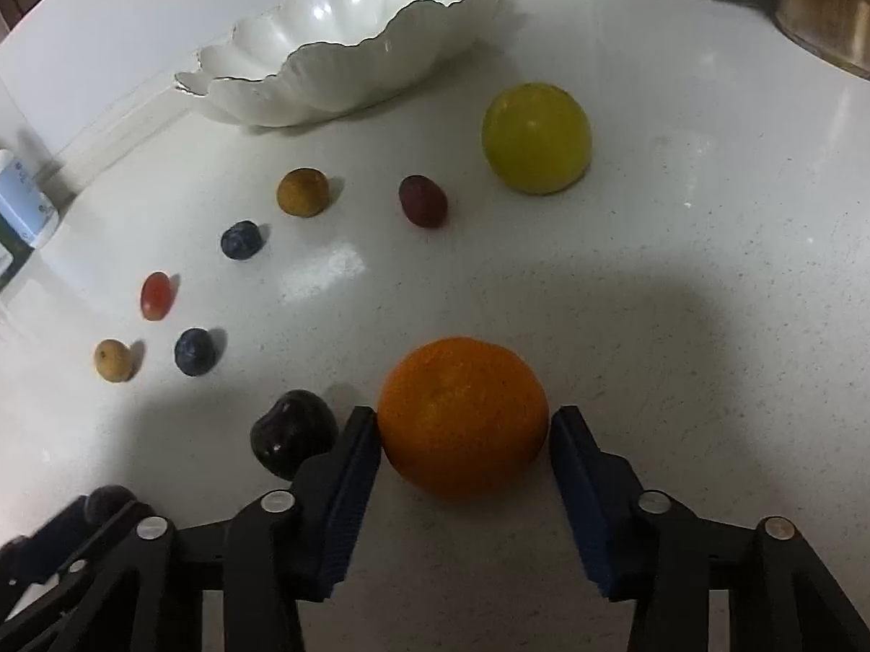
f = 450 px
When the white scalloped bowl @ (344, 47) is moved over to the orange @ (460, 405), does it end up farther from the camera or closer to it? Closer
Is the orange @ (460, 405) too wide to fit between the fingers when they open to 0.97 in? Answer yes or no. Yes
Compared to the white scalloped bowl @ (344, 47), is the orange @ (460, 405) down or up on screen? Down
